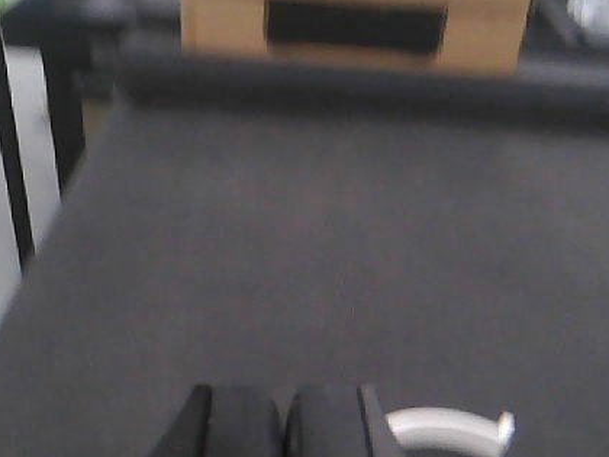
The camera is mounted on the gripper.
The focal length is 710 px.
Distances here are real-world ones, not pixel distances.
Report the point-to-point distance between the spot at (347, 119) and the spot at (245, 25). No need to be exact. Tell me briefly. Roughly 19 cm in a straight line.
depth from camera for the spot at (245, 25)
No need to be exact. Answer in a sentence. The depth is 95 cm.
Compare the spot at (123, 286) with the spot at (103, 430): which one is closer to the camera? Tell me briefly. Should be the spot at (103, 430).
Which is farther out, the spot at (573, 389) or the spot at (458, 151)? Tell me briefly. Farther: the spot at (458, 151)
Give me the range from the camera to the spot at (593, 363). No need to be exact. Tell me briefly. 66 cm from the camera.
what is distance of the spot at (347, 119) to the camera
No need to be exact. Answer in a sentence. I'd say 101 cm.
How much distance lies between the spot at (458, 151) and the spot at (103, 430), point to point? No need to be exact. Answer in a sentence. My estimate is 63 cm.
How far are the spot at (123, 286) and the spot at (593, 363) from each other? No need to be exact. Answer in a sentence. That's roughly 44 cm.
